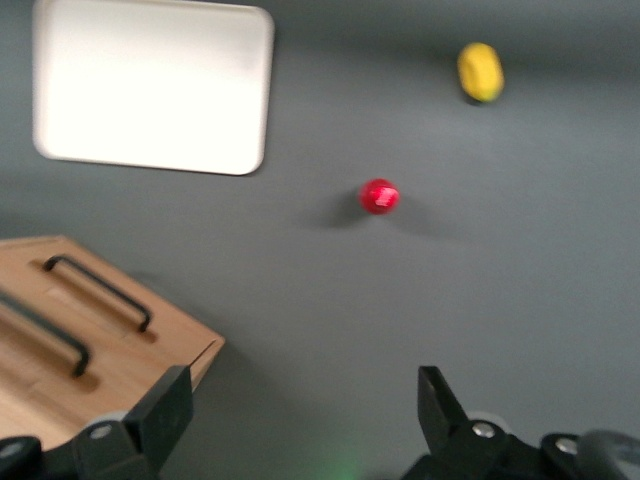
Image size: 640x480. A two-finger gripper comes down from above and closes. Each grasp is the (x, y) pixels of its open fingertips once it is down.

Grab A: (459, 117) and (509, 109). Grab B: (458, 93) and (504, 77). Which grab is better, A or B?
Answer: B

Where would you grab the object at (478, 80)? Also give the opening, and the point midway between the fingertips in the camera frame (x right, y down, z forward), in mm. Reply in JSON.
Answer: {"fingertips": [[454, 81], [501, 64]], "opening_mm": 79, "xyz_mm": [247, -269, 614]}

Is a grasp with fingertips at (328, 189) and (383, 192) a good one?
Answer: No

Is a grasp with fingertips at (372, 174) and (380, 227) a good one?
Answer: Yes

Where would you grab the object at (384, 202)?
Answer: [[376, 179], [382, 221]]

